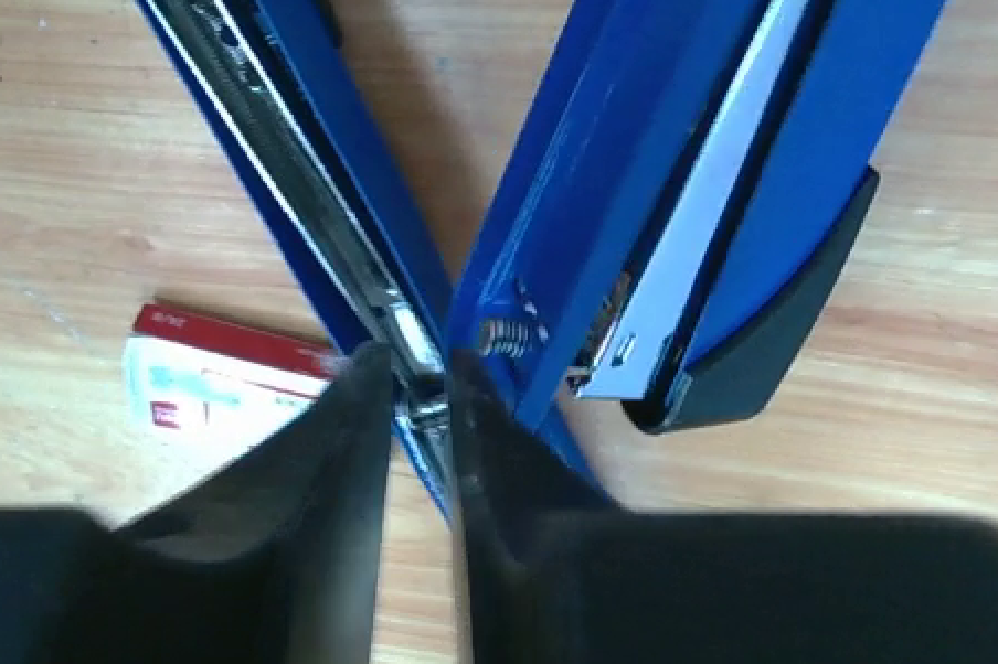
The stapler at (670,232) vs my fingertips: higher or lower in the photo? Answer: Higher.
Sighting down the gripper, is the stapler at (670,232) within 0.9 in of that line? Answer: No.
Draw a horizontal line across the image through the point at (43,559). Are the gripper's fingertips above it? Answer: Yes.
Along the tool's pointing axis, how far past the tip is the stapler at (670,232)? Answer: 0.5 in.
